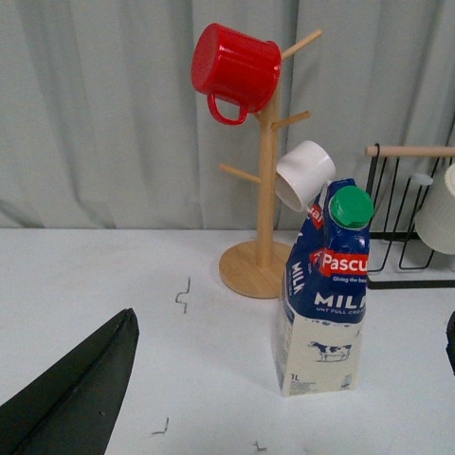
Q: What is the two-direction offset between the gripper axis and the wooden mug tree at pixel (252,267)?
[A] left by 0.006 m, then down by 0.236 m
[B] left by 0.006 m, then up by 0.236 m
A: [A]
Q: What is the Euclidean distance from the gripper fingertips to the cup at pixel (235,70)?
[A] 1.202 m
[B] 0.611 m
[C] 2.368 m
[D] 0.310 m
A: [D]
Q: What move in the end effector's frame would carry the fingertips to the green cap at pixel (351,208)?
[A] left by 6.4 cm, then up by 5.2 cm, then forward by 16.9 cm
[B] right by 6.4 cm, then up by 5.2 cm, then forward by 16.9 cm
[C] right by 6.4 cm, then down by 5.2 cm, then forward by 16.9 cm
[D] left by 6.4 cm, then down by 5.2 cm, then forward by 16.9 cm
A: [C]
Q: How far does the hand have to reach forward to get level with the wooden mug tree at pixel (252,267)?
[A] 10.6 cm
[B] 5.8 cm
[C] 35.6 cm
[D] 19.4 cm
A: [C]
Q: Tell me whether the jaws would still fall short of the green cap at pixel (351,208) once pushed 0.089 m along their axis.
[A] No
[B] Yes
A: [B]
